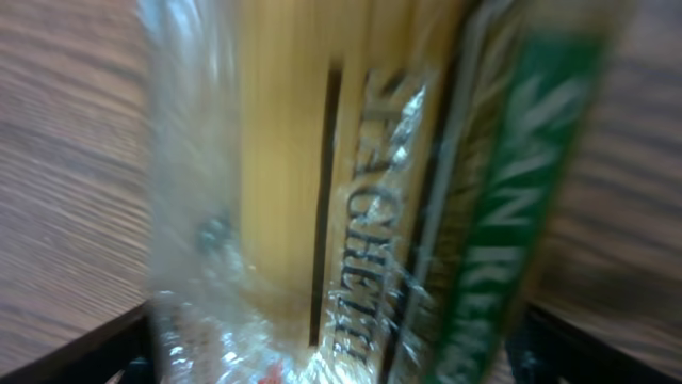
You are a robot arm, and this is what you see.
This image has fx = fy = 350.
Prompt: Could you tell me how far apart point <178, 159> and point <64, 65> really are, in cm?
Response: 5.1 cm or so.

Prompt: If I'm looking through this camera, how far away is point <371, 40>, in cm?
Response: Looks like 7.7 cm.

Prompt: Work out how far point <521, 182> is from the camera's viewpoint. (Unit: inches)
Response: Close to 3.3 in.

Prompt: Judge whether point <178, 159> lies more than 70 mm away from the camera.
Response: Yes.

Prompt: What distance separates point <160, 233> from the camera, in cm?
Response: Approximately 13.1 cm.

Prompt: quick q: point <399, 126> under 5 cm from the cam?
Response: No.

